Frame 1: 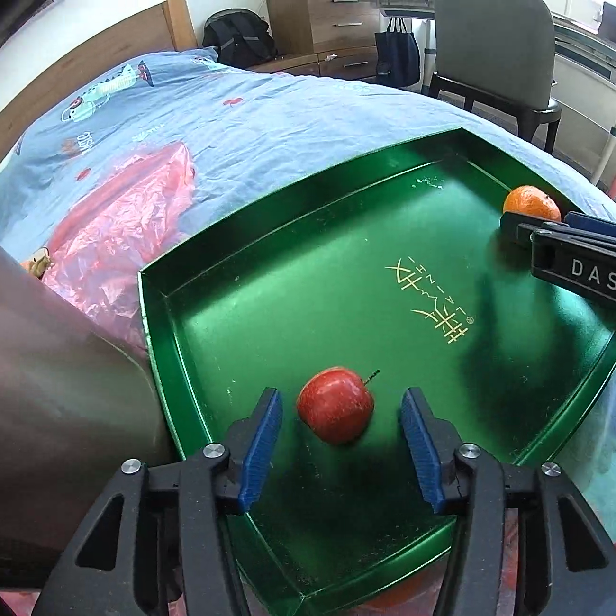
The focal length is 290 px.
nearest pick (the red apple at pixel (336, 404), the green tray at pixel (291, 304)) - The red apple
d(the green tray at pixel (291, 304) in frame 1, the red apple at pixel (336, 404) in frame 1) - 3.1 inches
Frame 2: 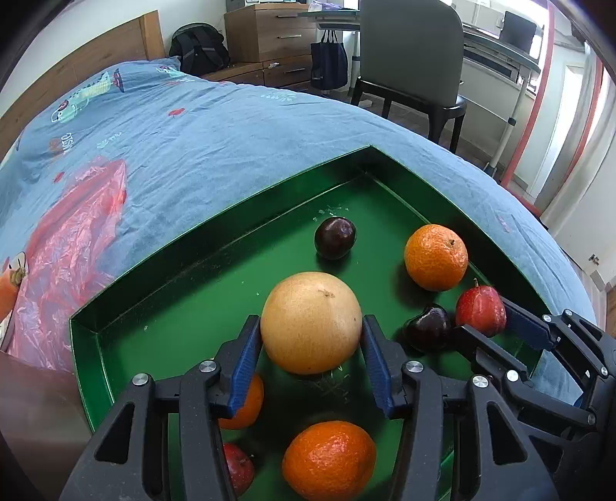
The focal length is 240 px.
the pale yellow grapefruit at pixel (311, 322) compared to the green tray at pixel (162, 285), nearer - The pale yellow grapefruit
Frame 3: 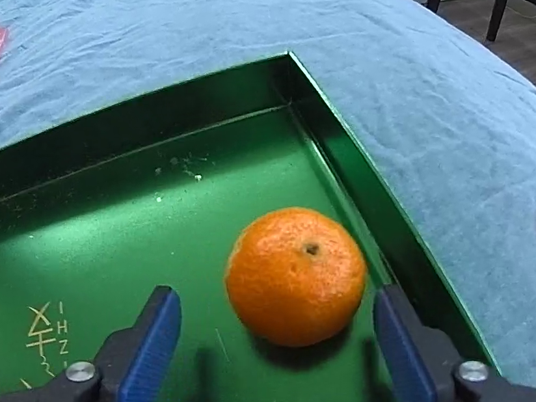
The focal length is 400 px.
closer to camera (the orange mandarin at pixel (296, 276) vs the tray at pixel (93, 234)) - The orange mandarin
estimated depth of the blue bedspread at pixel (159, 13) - 12.5 inches
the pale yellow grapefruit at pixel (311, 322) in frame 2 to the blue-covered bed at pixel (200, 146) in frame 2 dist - 10.9 inches
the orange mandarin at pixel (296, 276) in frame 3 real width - 1.7 inches
